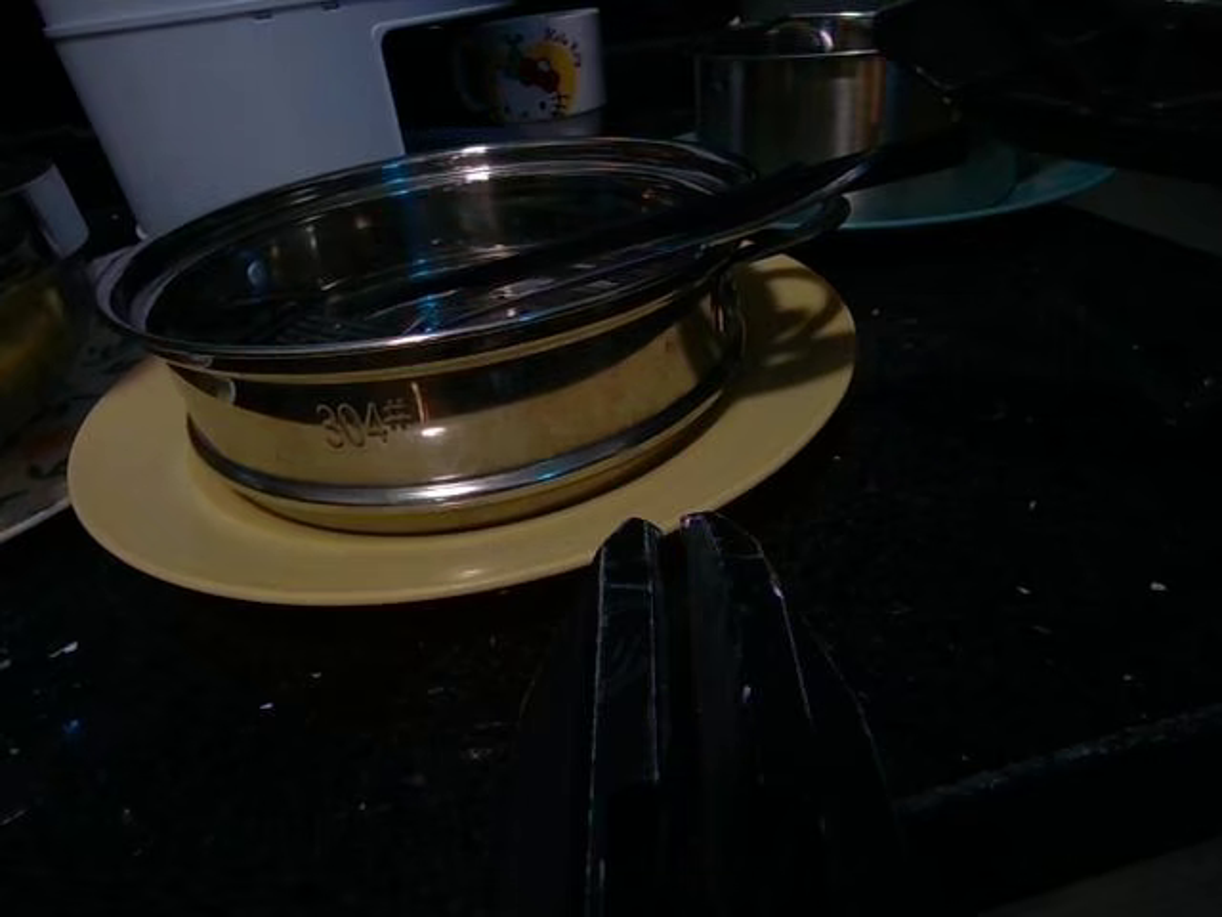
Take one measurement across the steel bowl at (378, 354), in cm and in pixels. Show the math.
True size ~ 13.7 cm
Edges: (181, 394), (730, 284)
Size in pixels = sqrt((730 - 181)**2 + (394 - 284)**2) = 560 px
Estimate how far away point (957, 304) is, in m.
0.270
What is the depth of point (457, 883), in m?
0.120
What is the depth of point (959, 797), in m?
0.124
